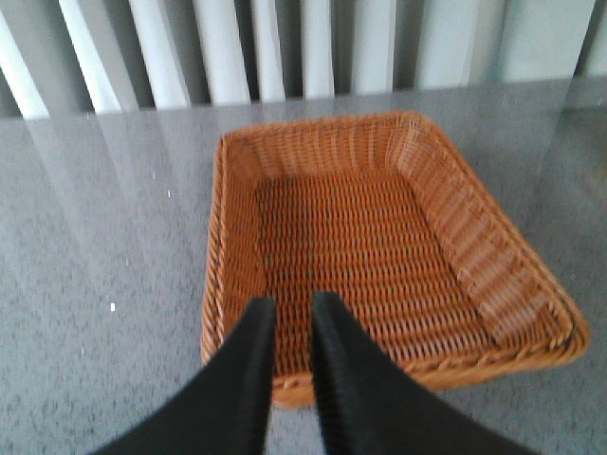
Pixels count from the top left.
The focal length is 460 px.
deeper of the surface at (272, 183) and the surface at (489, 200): The surface at (272, 183).
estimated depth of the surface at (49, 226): 50.0 cm.
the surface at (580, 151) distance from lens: 57.8 cm.
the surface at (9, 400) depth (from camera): 34.2 cm.
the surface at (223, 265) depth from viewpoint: 34.8 cm.
